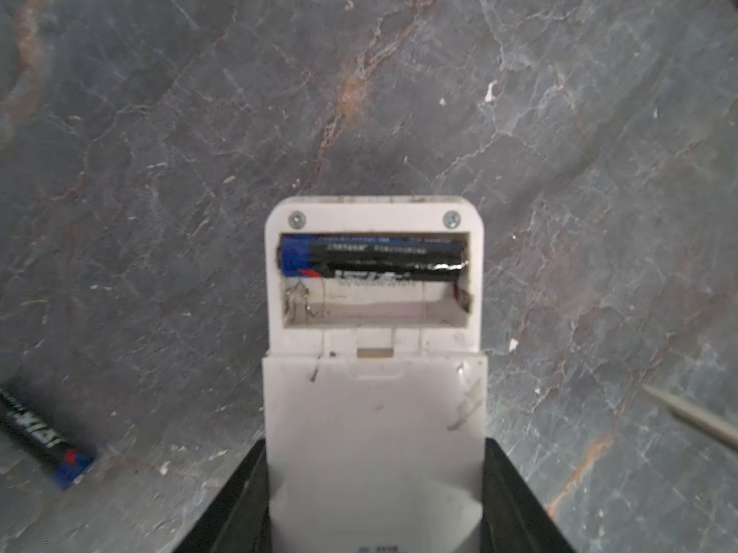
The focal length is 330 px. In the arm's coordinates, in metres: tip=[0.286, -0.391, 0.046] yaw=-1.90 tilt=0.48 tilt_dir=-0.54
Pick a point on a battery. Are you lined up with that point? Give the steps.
Battery: pixel (314, 256)
Spot straight below the gripper: (371, 464)
Offset right in the picture ≈ -0.014 m
Offset up in the picture ≈ 0.054 m
Picture right, in the arm's axes = (cos(yaw), sin(yaw)) = (cos(-1.90), sin(-1.90)) = (-0.323, -0.946)
Picture up, in the arm's axes = (-sin(yaw), cos(yaw)) = (0.946, -0.323)
Move = offset right × picture right + offset up × picture up = -0.014 × (-0.323, -0.946) + 0.054 × (0.946, -0.323) = (0.056, -0.004) m
New position = tip + move = (0.286, -0.391) + (0.056, -0.004) = (0.342, -0.395) m
Distance to move = √(0.056² + (-0.004)²) = 0.056 m
Lined up (within 0.02 m)? 0.056 ≥ 0.02, so no
